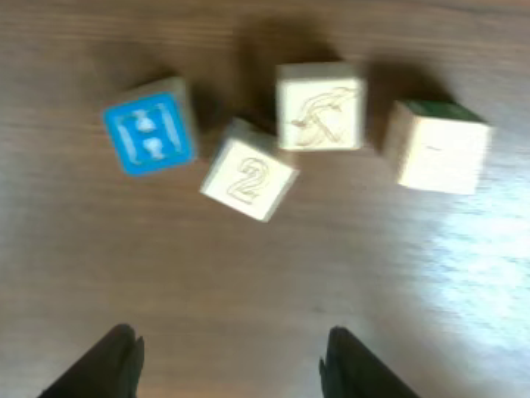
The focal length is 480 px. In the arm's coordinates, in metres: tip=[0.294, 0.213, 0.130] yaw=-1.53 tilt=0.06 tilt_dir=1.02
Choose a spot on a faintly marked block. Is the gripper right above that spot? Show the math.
Faintly marked block: at (253, 171)
Going straight down, the gripper lands at: (243, 147)
Error right in the picture ≈ 0.006 m
Error up in the picture ≈ -0.011 m
Picture right, in the arm's axes = (cos(yaw), sin(yaw)) = (cos(-1.53), sin(-1.53)) = (0.041, -0.999)
Picture up, in the arm's axes = (-sin(yaw), cos(yaw)) = (0.999, 0.041)
Move = error right × picture right + error up × picture up = 0.006 × (0.041, -0.999) + (-0.011) × (0.999, 0.041) = (-0.011, -0.006) m
Goal = tip + move = (0.294, 0.213) + (-0.011, -0.006) = (0.283, 0.207) m
Length of the move = √((-0.011)² + (-0.006)²) = 0.013 m
Lined up (within 0.02 m)? 0.013 < 0.02, so yes
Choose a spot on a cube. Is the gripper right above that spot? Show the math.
Cube: at (149, 123)
Going straight down, the gripper lands at: (243, 147)
Error right in the picture ≈ -0.036 m
Error up in the picture ≈ 0.014 m
Picture right, in the arm's axes = (cos(yaw), sin(yaw)) = (cos(-1.53), sin(-1.53)) = (0.041, -0.999)
Picture up, in the arm's axes = (-sin(yaw), cos(yaw)) = (0.999, 0.041)
Move = error right × picture right + error up × picture up = -0.036 × (0.041, -0.999) + 0.014 × (0.999, 0.041) = (0.013, 0.037) m
Goal = tip + move = (0.294, 0.213) + (0.013, 0.037) = (0.307, 0.250) m
Length of the move = √(0.013² + 0.037²) = 0.039 m
Lined up (within 0.02 m)? 0.039 ≥ 0.02, so no
